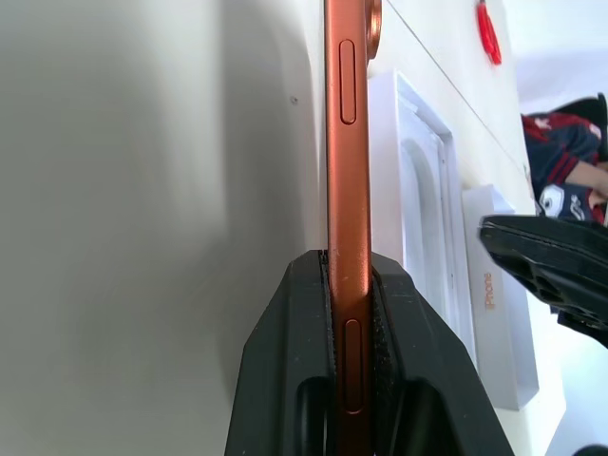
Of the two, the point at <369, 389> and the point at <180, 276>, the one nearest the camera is the point at <369, 389>.
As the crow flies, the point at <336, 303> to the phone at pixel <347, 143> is 0.033 m.
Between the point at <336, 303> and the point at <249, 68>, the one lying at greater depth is the point at <249, 68>.
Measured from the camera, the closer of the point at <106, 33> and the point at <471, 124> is the point at <106, 33>.
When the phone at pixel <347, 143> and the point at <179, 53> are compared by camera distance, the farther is the point at <179, 53>.
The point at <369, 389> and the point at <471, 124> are 0.384 m apart.
